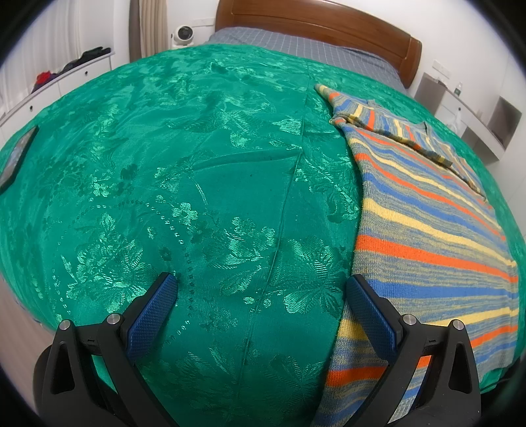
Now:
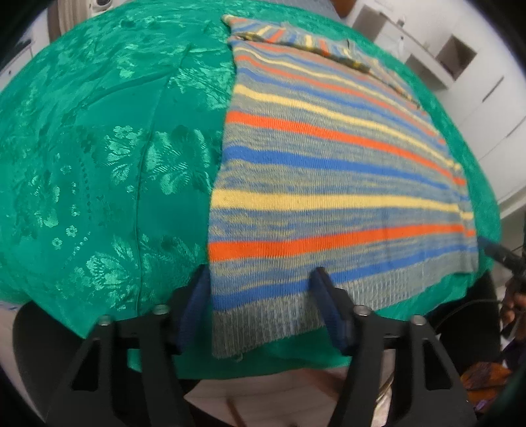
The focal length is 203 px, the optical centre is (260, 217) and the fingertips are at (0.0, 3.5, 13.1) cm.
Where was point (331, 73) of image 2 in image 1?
[427, 175]
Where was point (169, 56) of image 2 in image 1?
[284, 130]
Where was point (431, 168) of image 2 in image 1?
[496, 276]
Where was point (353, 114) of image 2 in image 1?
[449, 229]
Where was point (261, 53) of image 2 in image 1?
[372, 148]
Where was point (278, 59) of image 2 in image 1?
[386, 157]
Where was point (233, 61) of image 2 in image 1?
[353, 157]
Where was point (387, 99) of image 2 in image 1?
[467, 201]
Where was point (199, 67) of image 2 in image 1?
[318, 155]
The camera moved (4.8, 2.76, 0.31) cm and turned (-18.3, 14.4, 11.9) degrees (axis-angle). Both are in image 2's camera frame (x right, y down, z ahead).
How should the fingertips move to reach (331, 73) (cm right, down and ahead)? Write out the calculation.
Match in image 1: (427, 175)
Lens distortion: too large to triangulate
Estimated depth ≈ 18.4 cm
Right of the camera ≈ 8.3 cm
Down from the camera ≈ -17.0 cm
From the fingertips = (right, down, depth) - fingertips = (8.3, -17.0, 18.4) - (0.0, 3.5, 13.1) = (8.3, -20.5, 5.3) cm
Is that point where the fingertips would close? no
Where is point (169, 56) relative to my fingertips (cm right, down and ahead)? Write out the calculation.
Match in image 1: (284, 130)
Lens distortion: too large to triangulate
Estimated depth ≈ 13.8 cm
Right of the camera ≈ -9.1 cm
Down from the camera ≈ -16.1 cm
From the fingertips = (right, down, depth) - fingertips = (-9.1, -16.1, 13.8) - (0.0, 3.5, 13.1) = (-9.1, -19.6, 0.7) cm
Is that point where the fingertips would close? no
